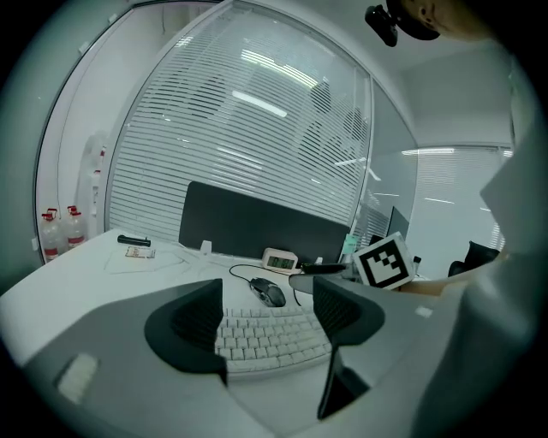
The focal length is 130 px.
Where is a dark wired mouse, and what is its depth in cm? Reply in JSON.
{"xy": [269, 292], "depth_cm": 30.5}
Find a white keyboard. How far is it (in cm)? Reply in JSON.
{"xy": [271, 334], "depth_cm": 18.9}
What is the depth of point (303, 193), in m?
0.60
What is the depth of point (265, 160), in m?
0.51
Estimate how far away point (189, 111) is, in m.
0.37
